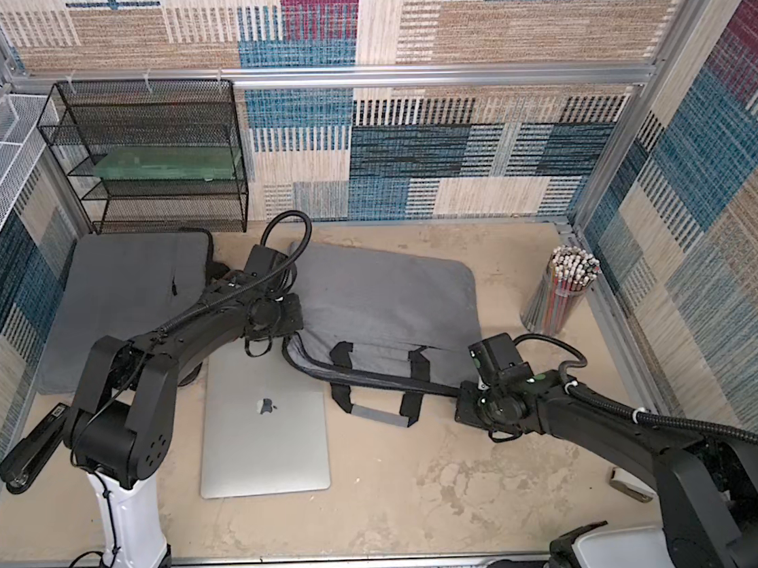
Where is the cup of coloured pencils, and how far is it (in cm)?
(570, 272), 90.2 cm
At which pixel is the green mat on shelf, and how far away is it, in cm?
(117, 162), 100.7 cm
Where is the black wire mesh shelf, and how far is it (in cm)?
(141, 157), 99.7 cm
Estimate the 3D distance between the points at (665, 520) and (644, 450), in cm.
6.2
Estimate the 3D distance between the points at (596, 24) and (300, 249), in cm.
67.7
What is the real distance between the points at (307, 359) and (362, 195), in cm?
45.3
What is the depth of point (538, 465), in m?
0.877
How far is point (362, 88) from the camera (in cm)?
100.8
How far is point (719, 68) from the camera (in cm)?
83.5
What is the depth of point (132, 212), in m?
1.216
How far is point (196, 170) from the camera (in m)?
0.950
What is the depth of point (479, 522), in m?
0.819
